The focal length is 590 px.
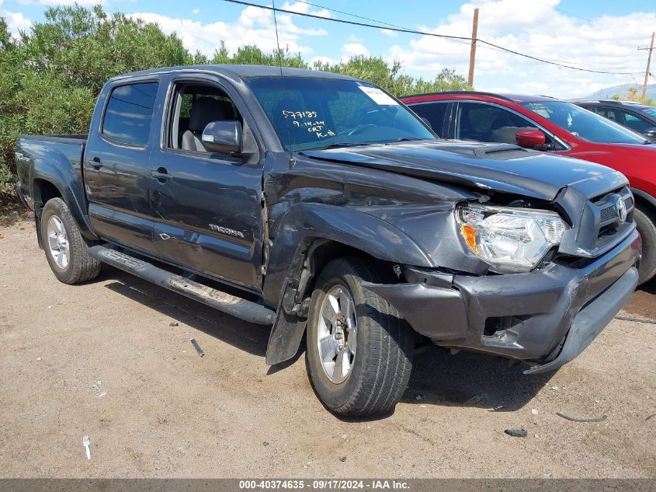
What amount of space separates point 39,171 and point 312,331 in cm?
385

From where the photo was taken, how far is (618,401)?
11.6 feet

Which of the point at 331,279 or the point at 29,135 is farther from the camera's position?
the point at 29,135

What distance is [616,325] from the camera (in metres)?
4.71

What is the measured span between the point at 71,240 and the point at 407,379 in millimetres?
4004

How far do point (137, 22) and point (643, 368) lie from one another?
35.8ft

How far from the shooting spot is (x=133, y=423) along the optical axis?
3377 mm

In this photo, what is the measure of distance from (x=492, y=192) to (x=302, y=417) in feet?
5.45

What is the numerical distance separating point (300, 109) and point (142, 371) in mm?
2072

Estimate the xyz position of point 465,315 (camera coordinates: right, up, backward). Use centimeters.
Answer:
(62, -31, -266)

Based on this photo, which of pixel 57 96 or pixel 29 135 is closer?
pixel 29 135

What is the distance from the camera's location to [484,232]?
8.97 feet

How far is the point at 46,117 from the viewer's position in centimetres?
918

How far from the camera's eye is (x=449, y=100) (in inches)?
260

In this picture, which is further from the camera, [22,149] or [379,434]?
[22,149]

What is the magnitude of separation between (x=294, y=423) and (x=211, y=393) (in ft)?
2.15

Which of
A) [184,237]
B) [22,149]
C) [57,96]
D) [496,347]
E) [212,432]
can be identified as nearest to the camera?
[496,347]

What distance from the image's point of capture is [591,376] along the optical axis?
3.85 m

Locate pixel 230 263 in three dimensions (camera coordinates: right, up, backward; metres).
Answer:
(-0.64, -0.12, -3.88)

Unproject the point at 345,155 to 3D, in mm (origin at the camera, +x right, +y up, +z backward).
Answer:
(102, 519, -3387)

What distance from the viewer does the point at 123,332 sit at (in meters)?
4.75

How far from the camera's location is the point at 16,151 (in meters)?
6.37

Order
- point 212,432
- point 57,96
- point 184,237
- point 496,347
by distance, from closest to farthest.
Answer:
point 496,347 < point 212,432 < point 184,237 < point 57,96
